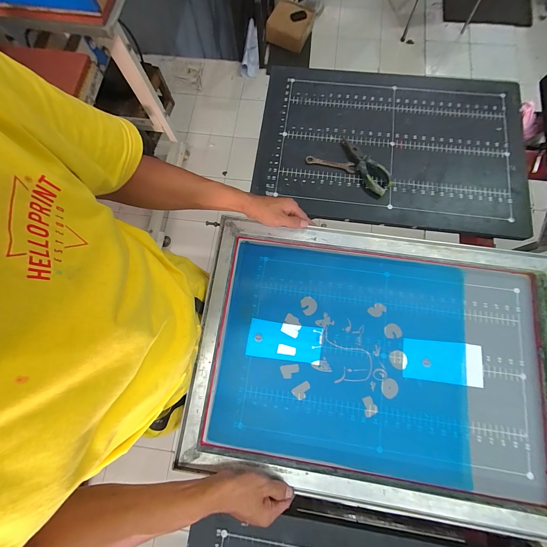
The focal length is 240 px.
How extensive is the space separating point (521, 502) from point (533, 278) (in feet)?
1.29

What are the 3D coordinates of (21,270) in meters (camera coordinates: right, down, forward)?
(-0.163, -0.002, 0.155)

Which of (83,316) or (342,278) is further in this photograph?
(342,278)

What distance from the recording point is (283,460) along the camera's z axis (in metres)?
0.42

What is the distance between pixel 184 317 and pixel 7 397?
0.18 m

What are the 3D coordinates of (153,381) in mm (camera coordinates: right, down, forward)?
(-135, 120, 268)

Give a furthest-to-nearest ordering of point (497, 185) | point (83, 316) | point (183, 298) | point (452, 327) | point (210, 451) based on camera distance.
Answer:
1. point (497, 185)
2. point (452, 327)
3. point (210, 451)
4. point (183, 298)
5. point (83, 316)

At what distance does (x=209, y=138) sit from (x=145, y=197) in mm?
1535

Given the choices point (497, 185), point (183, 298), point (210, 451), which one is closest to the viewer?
point (183, 298)

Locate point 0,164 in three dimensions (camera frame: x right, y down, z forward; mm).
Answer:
(-176, -70, 155)

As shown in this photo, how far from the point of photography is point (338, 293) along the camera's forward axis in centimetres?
48.4

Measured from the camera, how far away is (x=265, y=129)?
0.57 metres

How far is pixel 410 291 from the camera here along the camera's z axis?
480 mm

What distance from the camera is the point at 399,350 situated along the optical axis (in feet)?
1.50

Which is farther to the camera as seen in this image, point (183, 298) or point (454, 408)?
point (454, 408)

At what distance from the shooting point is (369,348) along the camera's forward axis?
1.510ft

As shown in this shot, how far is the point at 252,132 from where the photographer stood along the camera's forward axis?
5.415 ft

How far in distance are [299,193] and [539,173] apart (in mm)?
560

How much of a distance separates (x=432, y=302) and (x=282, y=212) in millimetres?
344

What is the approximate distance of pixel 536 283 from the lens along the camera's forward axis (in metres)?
0.47

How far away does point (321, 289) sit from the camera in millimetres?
488

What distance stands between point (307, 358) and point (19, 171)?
0.45 metres

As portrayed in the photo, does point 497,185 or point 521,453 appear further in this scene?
point 497,185
